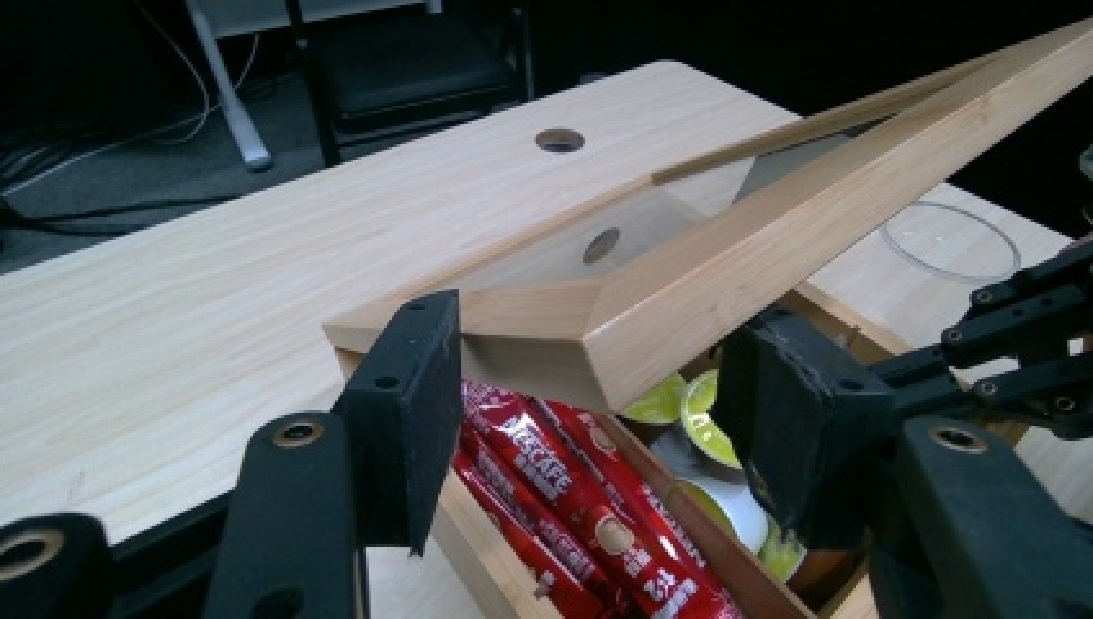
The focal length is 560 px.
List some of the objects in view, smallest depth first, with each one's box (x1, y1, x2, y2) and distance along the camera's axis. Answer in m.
- red coffee stick packet: [464, 382, 742, 619]; 0.196 m
- red coffee stick packet: [451, 451, 616, 619]; 0.204 m
- red coffee stick packet: [459, 420, 634, 616]; 0.222 m
- red coffee stick packet: [531, 400, 722, 588]; 0.243 m
- black chair: [286, 0, 531, 168]; 1.153 m

